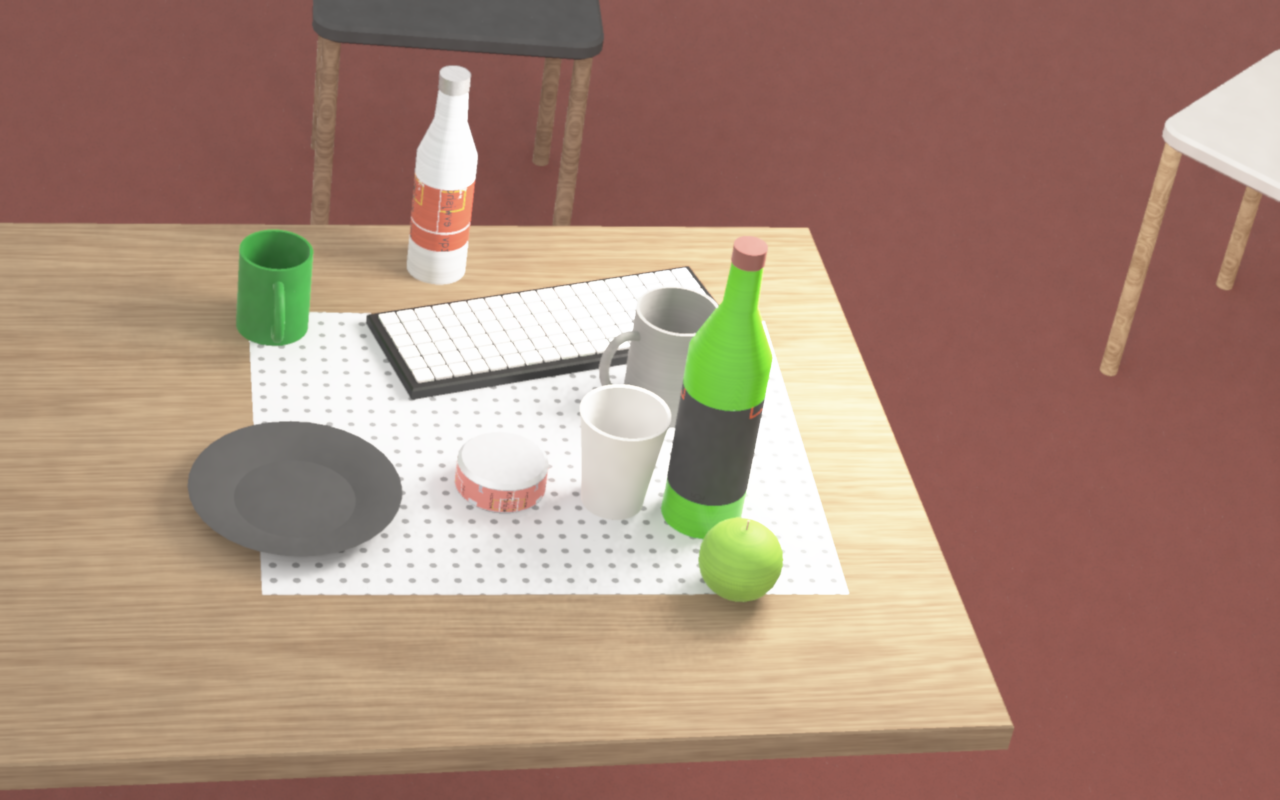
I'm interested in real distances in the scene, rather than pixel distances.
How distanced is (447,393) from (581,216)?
1.91 meters

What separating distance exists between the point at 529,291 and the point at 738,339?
1.407 feet

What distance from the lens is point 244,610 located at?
7.422ft

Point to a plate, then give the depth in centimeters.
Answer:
(295, 488), 239.4 centimeters

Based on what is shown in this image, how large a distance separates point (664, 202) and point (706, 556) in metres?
2.21

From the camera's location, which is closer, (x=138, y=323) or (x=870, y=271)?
(x=138, y=323)

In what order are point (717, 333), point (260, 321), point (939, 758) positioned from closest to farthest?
point (717, 333)
point (260, 321)
point (939, 758)

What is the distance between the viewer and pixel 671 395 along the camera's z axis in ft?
8.27

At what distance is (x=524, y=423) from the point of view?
2.52 m

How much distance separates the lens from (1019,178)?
470.5 cm

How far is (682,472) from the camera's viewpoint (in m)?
2.38

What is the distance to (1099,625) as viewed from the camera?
3746 millimetres

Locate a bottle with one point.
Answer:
(721, 403)

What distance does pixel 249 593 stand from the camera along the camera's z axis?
7.481 feet

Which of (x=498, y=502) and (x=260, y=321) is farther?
(x=260, y=321)

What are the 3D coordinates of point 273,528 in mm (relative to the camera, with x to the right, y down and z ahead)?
(-327, 115, 2346)

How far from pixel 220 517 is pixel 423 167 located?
464 millimetres

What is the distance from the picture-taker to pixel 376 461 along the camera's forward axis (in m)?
2.42

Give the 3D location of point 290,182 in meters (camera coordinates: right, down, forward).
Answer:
(-0.583, -0.363, 4.389)
